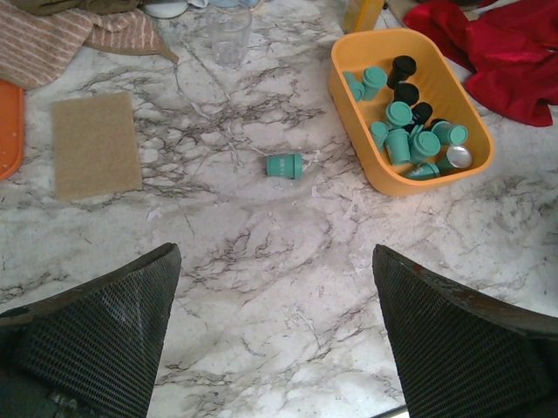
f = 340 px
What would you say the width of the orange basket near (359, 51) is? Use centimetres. roughly 16.7 cm
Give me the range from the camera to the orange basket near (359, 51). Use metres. roughly 0.499 m
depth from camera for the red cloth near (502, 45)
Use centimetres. roughly 55.4 cm
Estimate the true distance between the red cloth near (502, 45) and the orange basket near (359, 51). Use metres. roughly 0.258 m
